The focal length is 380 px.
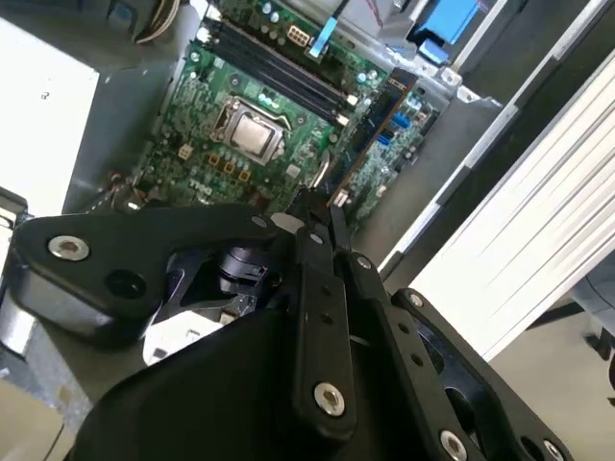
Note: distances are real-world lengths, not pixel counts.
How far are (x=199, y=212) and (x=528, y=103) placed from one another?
22.4 cm

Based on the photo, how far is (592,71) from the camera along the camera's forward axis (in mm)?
217

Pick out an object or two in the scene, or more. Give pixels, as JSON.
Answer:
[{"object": "thin dark strip", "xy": [376, 130]}]

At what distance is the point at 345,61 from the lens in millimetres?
365

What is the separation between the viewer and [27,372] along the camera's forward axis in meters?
0.07

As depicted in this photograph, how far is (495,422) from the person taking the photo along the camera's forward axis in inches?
3.26

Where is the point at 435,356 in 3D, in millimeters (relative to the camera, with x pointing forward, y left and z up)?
(102, -35, -34)

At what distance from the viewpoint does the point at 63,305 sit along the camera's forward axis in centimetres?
6.3

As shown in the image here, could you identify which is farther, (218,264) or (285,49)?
(285,49)

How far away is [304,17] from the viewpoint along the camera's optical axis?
35.7 centimetres

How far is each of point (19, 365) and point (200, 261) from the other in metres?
0.04

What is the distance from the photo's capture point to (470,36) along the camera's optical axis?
229mm

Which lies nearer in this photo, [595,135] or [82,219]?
[82,219]

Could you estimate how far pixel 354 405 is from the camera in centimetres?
6.4

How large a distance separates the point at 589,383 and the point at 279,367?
7.439 ft

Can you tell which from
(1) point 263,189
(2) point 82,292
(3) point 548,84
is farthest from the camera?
(1) point 263,189

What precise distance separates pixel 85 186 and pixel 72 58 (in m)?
0.11

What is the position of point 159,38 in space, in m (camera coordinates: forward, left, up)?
(0.369, 0.143, 0.187)
